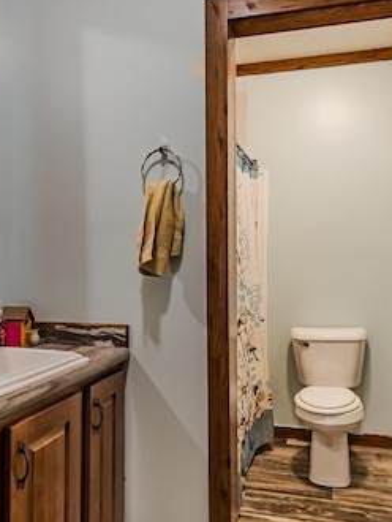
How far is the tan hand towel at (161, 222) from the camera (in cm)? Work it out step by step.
Opposite edges: (167, 179), (158, 276)
Actual span ≈ 34.4 cm
Apparent span = sqrt((167 - 158)^2 + (276 - 179)^2) = 97 px
Focal length ≈ 510 px
Depth = focal length * actual span / apparent span = 510 * 34.4 / 97 = 180.9 cm
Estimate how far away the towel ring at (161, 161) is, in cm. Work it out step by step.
Opposite edges: (148, 152), (182, 190)
Actual span ≈ 18.9 cm
Apparent span = sqrt((182 - 148)^2 + (190 - 152)^2) = 51 px
Depth = focal length * actual span / apparent span = 510 * 18.9 / 51 = 189.0 cm
